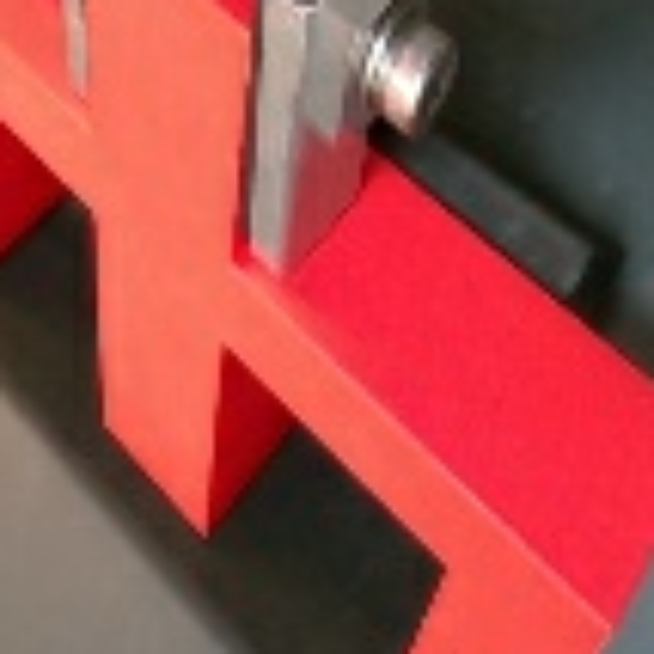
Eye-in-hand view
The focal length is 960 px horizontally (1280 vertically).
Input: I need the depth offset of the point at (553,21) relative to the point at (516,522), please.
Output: Relative to the point at (516,522), the point at (553,21) is further back by 7.1 cm.
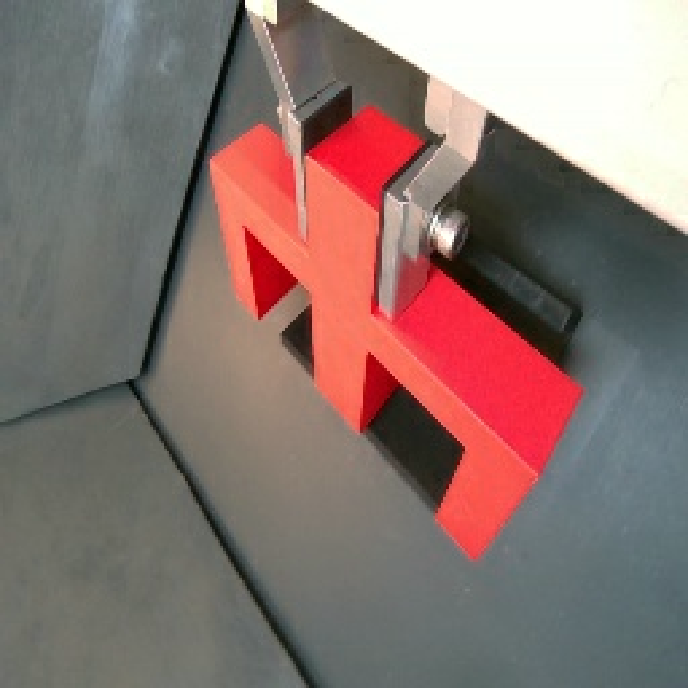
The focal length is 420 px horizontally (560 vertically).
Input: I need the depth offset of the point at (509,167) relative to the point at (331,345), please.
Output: Relative to the point at (331,345), the point at (509,167) is further back by 2.9 cm.
